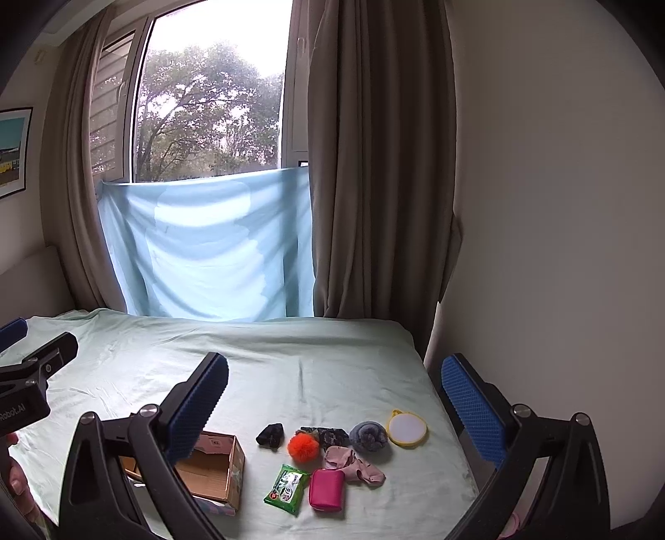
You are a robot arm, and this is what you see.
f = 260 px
**Question:** Checking: how far is the bed seen at (290, 366) from my camera right now?
**Answer:** 32.1in, roughly.

**Question:** what is distance of the pale blue cloth seen at (207, 249) to the camera
**Answer:** I'd estimate 43.0in.

**Question:** Tell me if the spot at (180, 433) is beyond 1.6in from the camera.
**Answer:** yep

**Question:** I need to know which is nearer the camera, the spot at (354, 338) or the spot at (365, 453).
**Answer:** The spot at (365, 453) is closer.

**Question:** For this photo, is the spot at (202, 397) or the spot at (303, 317) closer to the camera?
**Answer:** The spot at (202, 397), it seems.

**Question:** Give me the range from the camera to the spot at (460, 258).
**Answer:** Approximately 34.4in.

